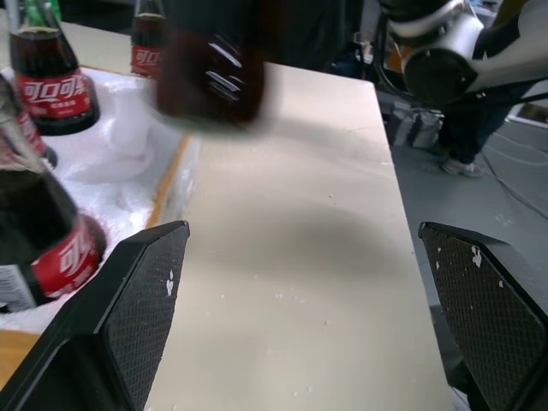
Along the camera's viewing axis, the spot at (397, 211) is 386mm out.
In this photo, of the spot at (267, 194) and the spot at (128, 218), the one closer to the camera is the spot at (128, 218).
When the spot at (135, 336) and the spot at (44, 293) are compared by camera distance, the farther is the spot at (44, 293).
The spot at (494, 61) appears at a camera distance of 306mm.
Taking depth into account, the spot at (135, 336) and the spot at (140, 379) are 10mm apart.
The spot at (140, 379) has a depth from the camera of 67mm.
